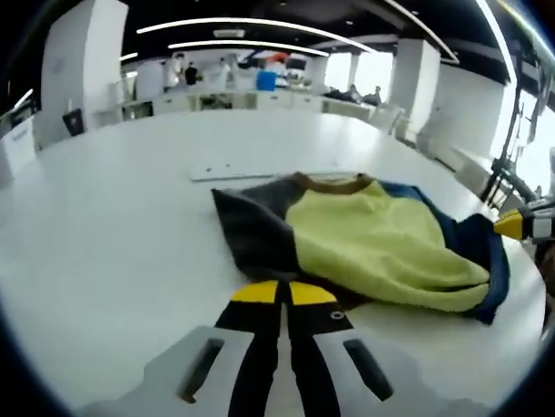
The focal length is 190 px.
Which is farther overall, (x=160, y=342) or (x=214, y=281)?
(x=214, y=281)

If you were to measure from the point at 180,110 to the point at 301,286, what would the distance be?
213.8 centimetres

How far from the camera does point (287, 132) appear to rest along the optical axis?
0.498 m

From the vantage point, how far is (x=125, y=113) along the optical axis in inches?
78.71

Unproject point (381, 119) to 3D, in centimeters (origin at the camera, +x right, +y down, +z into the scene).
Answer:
(127.9, -107.7, 195.5)

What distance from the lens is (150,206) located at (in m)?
0.211

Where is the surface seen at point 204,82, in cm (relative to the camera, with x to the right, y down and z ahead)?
(-77.0, -129.6, 160.1)

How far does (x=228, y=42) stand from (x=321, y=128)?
6336 millimetres

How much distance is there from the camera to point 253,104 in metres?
1.974

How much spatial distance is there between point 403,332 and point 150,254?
24.0cm

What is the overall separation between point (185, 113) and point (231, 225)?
2.359ft

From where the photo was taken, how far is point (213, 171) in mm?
291

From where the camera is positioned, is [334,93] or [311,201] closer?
[311,201]

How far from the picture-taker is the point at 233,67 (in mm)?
4886

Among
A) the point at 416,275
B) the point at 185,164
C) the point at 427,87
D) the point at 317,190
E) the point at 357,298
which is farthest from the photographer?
the point at 427,87

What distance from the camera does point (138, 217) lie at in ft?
0.633

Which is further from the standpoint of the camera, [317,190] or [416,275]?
[317,190]

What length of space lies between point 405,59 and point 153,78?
4.563 m

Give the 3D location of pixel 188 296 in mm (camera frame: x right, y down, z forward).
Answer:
(-72, 71, 134)

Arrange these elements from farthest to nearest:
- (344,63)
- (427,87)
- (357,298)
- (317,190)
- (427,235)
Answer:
1. (344,63)
2. (427,87)
3. (317,190)
4. (427,235)
5. (357,298)

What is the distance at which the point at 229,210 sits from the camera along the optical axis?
0.180 metres

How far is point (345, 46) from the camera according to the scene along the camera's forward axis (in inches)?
165.25

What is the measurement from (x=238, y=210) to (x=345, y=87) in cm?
622.4
